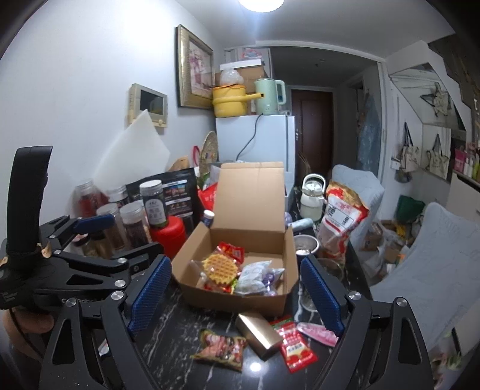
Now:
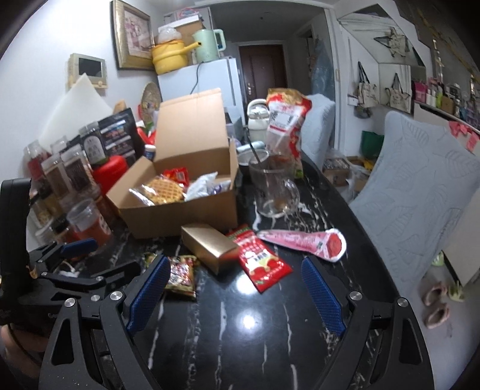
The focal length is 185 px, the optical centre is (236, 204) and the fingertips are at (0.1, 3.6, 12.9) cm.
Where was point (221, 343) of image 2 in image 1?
out of view
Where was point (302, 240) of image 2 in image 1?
[330, 337]
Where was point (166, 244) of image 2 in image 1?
[218, 318]
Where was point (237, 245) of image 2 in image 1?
[281, 337]
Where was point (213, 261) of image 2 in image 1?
[262, 349]
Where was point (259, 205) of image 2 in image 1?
[302, 297]
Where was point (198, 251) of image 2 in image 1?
[249, 335]
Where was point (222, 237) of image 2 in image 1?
[271, 330]
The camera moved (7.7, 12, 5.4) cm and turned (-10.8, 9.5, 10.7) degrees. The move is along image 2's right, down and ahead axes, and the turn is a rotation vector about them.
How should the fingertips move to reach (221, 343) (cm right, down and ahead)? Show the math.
Same point in image 1: out of view, so can't triangulate
Depth by eye ≈ 18.4 cm
Right of the camera ≈ -1.8 cm
Down from the camera ≈ 17.5 cm
Offset = (right, down, depth) − fingertips = (-1.8, 17.5, 18.4) − (0.1, 3.6, 12.9) = (-1.9, 13.9, 5.5) cm
Would closing now pinch that exact spot? no
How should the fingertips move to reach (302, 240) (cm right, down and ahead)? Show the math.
Same point in image 1: (330, 337)
Lens distortion: too large to triangulate
Depth by eye ≈ 29.4 cm
Right of the camera ≈ 11.1 cm
Down from the camera ≈ 6.1 cm
Offset = (right, down, depth) − fingertips = (11.1, 6.1, 29.4) − (0.1, 3.6, 12.9) = (11.0, 2.5, 16.5) cm
Would closing now pinch that exact spot? no
